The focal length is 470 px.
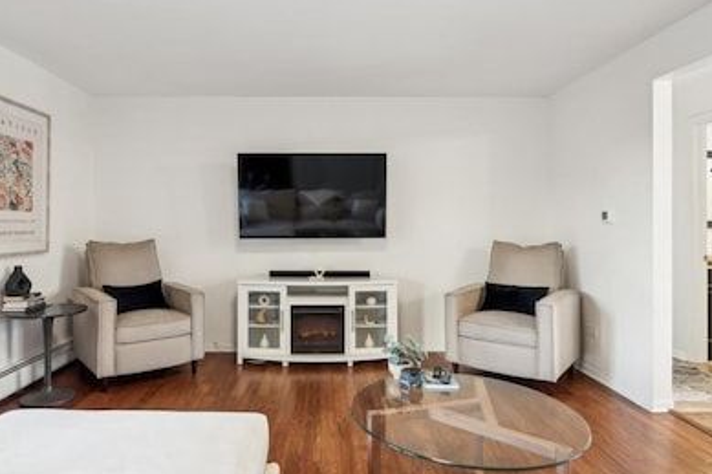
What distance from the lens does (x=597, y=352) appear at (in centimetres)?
355

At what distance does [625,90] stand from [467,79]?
1039mm

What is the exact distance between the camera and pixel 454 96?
4210 mm

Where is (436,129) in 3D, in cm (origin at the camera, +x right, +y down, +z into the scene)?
(69, -97, 426)

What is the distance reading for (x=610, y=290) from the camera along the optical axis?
3.42m

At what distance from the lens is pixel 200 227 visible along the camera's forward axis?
4.03 metres

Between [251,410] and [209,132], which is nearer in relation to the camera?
[251,410]

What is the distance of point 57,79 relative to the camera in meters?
3.38

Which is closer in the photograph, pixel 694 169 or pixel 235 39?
pixel 235 39

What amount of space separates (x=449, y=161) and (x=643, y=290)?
5.94ft

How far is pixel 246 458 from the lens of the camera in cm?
133

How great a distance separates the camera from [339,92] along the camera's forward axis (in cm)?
397

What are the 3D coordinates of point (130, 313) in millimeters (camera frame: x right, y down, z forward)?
(-1703, 576, 3338)

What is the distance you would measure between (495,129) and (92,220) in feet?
12.0

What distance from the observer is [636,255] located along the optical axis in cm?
316

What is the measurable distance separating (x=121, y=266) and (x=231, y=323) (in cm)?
107

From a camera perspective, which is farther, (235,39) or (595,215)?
(595,215)

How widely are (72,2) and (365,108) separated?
2472mm

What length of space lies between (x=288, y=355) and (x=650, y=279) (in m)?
2.51

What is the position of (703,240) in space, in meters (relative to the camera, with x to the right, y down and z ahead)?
(2.78, 0.03, 4.12)

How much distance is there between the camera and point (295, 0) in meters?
2.29
